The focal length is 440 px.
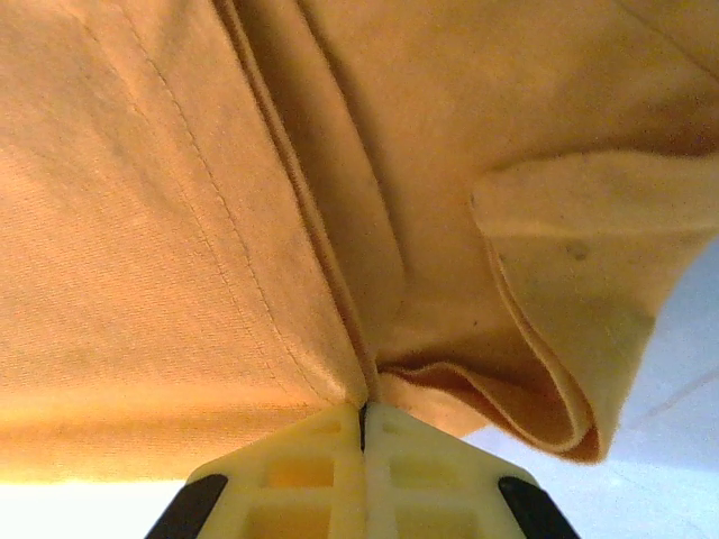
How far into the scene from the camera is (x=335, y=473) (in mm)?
65

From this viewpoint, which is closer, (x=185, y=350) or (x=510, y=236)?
(x=510, y=236)

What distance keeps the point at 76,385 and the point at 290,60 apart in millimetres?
107

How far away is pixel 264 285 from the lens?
99 millimetres

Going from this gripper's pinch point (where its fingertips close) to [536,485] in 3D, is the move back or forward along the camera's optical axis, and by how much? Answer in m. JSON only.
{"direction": "back", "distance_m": 0.033}

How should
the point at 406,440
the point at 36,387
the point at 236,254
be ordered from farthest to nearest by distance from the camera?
the point at 36,387 > the point at 236,254 > the point at 406,440

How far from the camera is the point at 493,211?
0.283 ft

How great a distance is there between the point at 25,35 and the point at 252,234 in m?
0.056

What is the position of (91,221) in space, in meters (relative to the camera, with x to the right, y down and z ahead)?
(-0.060, -0.011, 0.099)

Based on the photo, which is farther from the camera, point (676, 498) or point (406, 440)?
point (676, 498)

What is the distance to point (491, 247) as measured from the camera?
0.303 feet

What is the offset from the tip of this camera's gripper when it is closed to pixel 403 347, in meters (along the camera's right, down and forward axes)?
(0.010, -0.014, 0.015)

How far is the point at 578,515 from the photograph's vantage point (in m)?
0.147

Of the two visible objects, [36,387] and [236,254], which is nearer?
[236,254]

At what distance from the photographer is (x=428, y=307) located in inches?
4.11

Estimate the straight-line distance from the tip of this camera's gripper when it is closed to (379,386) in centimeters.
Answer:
1.5

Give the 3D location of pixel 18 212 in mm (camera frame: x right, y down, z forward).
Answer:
(-79, -13, 101)

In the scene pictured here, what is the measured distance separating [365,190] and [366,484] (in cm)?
5.5

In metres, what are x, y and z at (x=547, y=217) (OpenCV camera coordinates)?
(0.036, -0.010, 0.082)

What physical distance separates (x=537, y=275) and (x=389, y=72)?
50 mm

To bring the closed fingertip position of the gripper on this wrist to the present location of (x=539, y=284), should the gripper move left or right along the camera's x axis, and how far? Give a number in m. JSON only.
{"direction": "right", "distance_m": 0.037}

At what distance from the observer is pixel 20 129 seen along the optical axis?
0.091 metres

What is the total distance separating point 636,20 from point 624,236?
3.7cm

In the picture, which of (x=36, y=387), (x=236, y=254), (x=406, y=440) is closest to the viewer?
(x=406, y=440)

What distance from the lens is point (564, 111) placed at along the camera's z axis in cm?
7.8

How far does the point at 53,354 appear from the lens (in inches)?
4.74

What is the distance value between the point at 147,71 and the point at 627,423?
0.142 m
